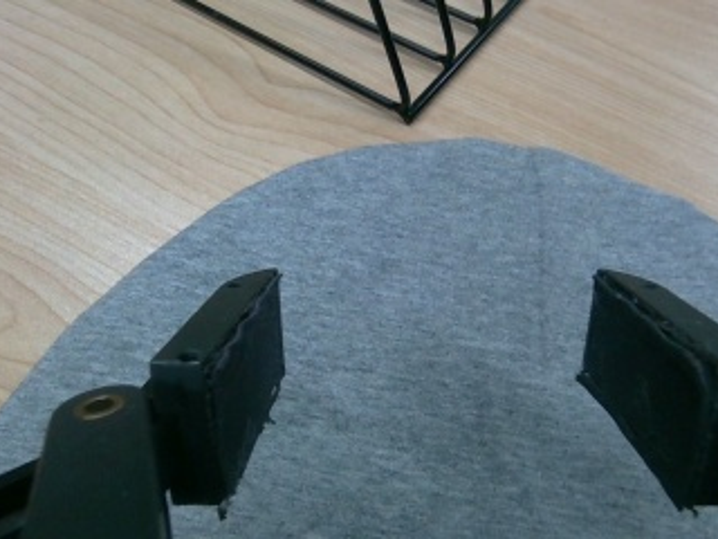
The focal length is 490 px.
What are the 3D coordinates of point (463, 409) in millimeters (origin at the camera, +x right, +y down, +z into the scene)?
(27, 37, 126)

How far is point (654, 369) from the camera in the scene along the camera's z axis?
2.96 inches

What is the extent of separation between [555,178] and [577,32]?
0.305ft

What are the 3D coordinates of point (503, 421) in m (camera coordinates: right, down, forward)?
(0.038, 0.039, 0.124)

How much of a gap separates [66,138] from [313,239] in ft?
0.322

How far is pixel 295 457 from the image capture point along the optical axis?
0.121 m

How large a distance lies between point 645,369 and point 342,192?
0.104 m

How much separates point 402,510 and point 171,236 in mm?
105

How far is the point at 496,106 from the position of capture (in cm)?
18.5

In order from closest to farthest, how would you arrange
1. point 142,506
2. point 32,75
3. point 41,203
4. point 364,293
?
point 142,506 → point 364,293 → point 41,203 → point 32,75

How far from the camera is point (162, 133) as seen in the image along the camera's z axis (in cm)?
17.7

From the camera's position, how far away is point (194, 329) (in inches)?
2.97

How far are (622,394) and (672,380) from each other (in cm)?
1.5

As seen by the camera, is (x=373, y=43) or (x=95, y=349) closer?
(x=95, y=349)

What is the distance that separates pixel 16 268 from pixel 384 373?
11.3 cm

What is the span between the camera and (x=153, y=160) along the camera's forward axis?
0.560 ft

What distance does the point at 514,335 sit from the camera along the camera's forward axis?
0.135 m

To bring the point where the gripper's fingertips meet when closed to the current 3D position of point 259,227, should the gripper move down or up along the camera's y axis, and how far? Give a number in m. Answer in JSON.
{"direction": "up", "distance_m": 0.019}

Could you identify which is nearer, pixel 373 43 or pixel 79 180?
pixel 79 180

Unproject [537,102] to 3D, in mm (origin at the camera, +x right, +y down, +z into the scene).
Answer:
(70, -66, 186)

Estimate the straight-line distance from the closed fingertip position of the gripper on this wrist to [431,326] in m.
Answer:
0.028

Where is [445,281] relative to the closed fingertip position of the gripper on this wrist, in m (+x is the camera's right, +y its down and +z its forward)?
(0.009, -0.003, 0.032)

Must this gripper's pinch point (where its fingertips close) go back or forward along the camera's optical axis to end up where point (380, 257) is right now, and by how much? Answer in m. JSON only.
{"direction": "forward", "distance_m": 0.036}

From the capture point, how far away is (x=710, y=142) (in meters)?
0.177

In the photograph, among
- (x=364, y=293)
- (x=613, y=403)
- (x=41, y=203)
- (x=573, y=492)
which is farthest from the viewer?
(x=41, y=203)

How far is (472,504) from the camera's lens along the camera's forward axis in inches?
4.54

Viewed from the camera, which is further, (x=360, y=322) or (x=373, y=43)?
(x=373, y=43)
